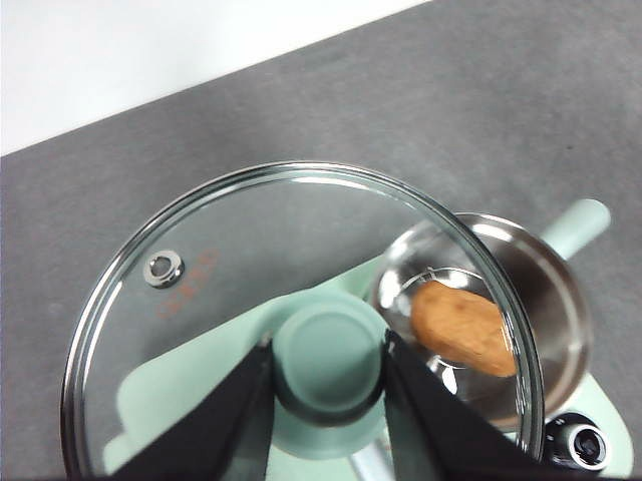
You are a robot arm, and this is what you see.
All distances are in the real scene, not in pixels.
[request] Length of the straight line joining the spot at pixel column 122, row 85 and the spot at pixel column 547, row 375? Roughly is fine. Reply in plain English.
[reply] My estimate is 0.51 m.
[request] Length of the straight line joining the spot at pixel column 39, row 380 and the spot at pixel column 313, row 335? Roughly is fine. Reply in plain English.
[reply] My estimate is 0.42 m.
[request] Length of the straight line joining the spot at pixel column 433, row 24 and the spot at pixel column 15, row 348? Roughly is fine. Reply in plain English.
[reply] My estimate is 0.63 m.
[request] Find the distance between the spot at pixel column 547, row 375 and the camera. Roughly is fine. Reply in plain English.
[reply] Depth: 0.32 m.
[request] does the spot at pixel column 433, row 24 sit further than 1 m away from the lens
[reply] No.
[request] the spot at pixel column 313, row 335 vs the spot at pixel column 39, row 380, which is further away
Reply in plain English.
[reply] the spot at pixel column 39, row 380
